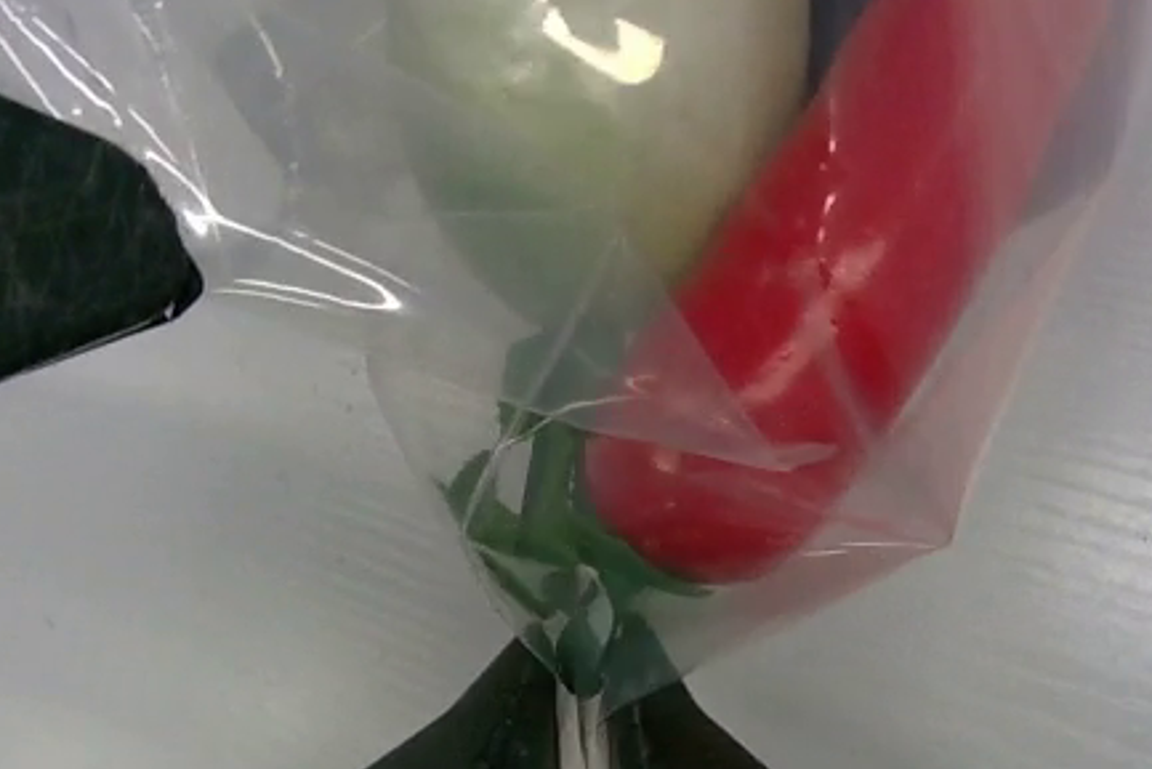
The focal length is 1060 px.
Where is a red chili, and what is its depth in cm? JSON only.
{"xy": [826, 296], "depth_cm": 12.7}
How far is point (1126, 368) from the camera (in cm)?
20.3
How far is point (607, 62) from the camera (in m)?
0.152
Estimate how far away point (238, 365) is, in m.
0.253
